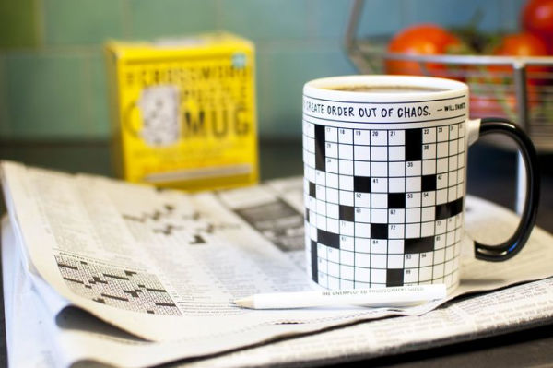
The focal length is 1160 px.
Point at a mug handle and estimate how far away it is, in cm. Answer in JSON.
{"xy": [532, 187], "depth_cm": 63.0}
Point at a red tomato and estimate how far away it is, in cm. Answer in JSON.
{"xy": [421, 46], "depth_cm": 87.2}
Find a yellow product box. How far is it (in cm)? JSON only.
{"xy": [183, 111], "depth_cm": 84.6}
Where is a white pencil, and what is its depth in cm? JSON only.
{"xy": [347, 297], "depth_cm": 59.5}
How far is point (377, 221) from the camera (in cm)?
60.0
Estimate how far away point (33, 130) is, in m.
1.053
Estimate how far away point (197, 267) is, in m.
0.664
